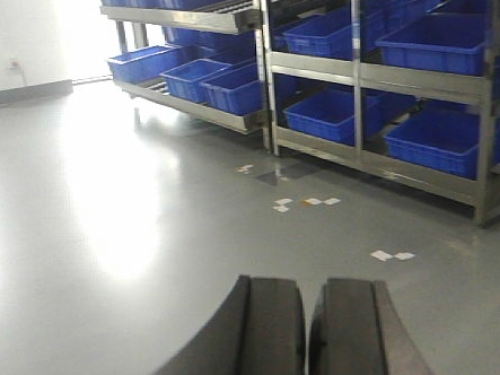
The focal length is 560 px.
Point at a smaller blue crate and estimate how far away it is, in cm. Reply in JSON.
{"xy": [184, 80], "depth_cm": 303.8}
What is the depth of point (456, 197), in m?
2.129
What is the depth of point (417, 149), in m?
2.179
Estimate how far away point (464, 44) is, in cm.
220.8
